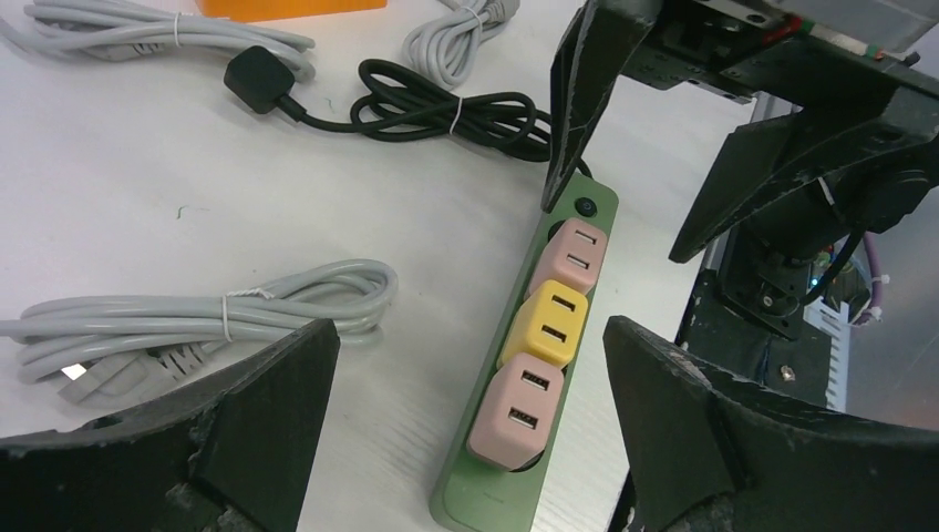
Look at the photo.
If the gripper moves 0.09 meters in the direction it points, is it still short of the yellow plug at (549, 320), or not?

No

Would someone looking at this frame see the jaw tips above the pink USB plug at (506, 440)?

Yes.

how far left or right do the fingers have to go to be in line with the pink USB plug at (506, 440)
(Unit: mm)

The TCP must translate sideways to align with the pink USB plug at (506, 440), by 14 millimeters to the right.

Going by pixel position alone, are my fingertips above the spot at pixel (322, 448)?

Yes.

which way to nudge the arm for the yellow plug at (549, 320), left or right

The yellow plug at (549, 320) lies to the gripper's right.

